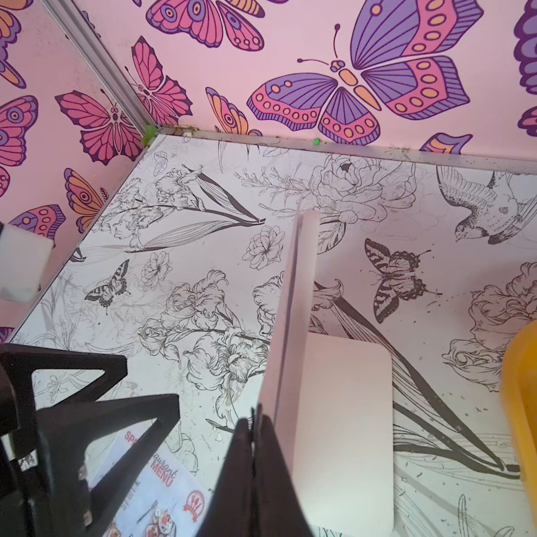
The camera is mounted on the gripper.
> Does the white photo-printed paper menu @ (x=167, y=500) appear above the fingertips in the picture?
no
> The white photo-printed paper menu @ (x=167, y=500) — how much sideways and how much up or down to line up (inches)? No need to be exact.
left: 3 inches; down: 10 inches
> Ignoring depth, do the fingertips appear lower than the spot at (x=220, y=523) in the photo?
no
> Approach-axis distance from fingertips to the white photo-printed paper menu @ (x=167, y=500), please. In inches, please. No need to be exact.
4 inches
